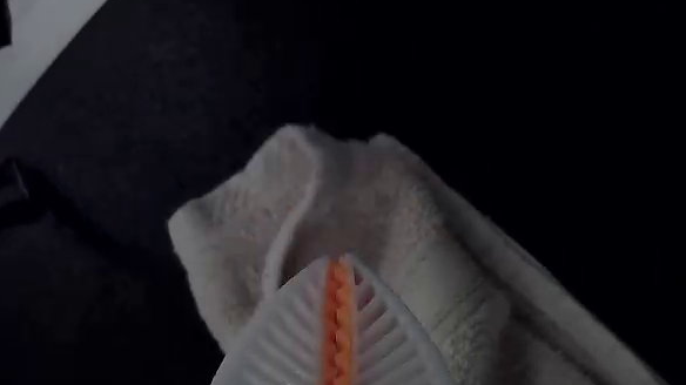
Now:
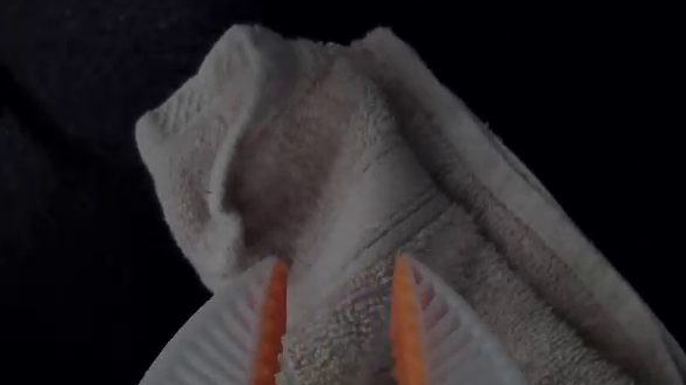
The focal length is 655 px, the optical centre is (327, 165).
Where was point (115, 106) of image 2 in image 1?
[148, 212]
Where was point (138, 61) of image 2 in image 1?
[166, 169]
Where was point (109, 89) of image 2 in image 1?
[142, 197]
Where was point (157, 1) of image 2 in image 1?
[181, 111]
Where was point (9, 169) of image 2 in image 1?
[54, 271]
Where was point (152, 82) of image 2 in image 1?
[180, 189]
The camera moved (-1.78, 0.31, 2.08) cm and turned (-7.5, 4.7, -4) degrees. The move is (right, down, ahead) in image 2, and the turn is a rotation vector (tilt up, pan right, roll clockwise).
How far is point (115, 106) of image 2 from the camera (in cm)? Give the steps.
Match in image 1: (148, 212)
Lens distortion: too large to triangulate
Estimated depth ≈ 30.9 cm
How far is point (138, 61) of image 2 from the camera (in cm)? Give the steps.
Match in image 1: (166, 169)
Lens distortion: too large to triangulate
Estimated depth ≈ 31.4 cm
